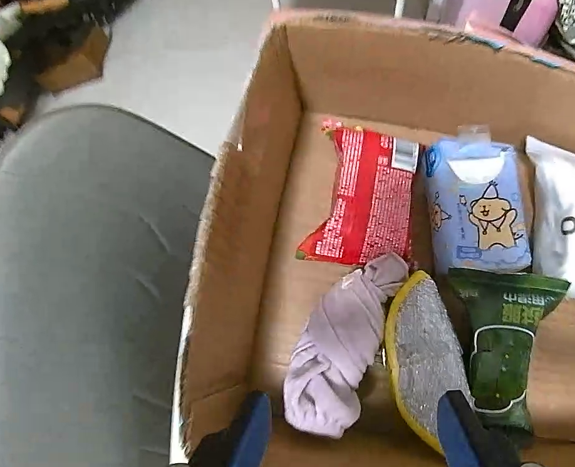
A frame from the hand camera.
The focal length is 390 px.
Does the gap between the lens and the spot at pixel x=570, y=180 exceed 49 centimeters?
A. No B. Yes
A. No
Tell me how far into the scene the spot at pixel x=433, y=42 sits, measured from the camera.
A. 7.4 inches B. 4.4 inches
A. 7.4 inches
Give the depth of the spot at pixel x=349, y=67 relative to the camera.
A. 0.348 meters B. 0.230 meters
B. 0.230 meters
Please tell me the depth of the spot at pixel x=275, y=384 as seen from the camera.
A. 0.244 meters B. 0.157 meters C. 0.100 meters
A. 0.244 meters
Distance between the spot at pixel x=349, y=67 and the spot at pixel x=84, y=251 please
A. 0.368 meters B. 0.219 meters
B. 0.219 meters
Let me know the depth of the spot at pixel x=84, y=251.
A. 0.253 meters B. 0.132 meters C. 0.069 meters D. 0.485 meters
A. 0.253 meters
